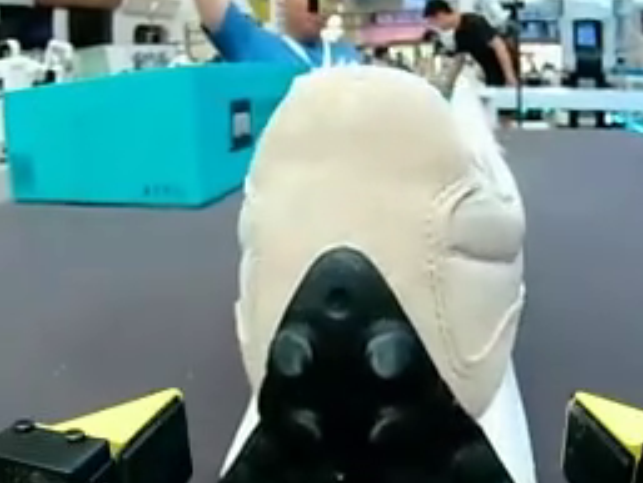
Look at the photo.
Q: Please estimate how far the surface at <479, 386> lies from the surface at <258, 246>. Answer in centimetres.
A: They're about 6.0 cm apart.
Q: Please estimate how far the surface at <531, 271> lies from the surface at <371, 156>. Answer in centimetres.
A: They're about 23.3 cm apart.
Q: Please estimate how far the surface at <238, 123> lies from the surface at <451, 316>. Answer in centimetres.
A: They're about 50.5 cm apart.
